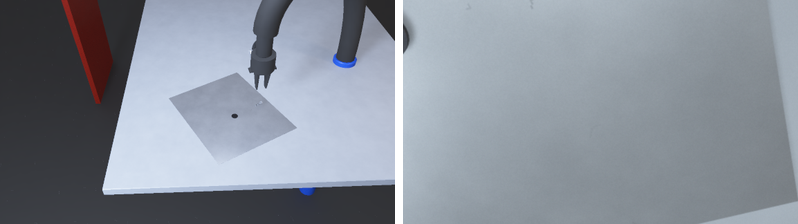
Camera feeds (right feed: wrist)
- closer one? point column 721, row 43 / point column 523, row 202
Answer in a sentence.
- In this photo, of point column 721, row 43 and point column 523, row 202, the one closer to the camera is point column 721, row 43.
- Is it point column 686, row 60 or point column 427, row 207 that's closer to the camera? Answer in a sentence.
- Looking at point column 686, row 60 and point column 427, row 207, the camera sits closer to point column 686, row 60.
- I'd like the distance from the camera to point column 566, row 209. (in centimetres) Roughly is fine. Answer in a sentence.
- Seen from the camera, point column 566, row 209 lies at a depth of 26 centimeters.
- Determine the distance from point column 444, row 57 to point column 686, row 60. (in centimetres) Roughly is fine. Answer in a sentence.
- Between point column 444, row 57 and point column 686, row 60, the distance is 10 centimeters.
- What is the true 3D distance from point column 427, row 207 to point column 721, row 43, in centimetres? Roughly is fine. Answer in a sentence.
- Point column 427, row 207 and point column 721, row 43 are 17 centimeters apart.
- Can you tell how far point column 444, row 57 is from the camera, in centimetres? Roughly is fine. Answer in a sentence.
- From the viewpoint of this photo, point column 444, row 57 is 20 centimeters away.
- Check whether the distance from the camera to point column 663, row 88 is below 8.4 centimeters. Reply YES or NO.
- NO
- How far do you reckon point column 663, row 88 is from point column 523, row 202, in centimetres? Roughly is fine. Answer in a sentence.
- The vector from point column 663, row 88 to point column 523, row 202 has a length of 10 centimeters.
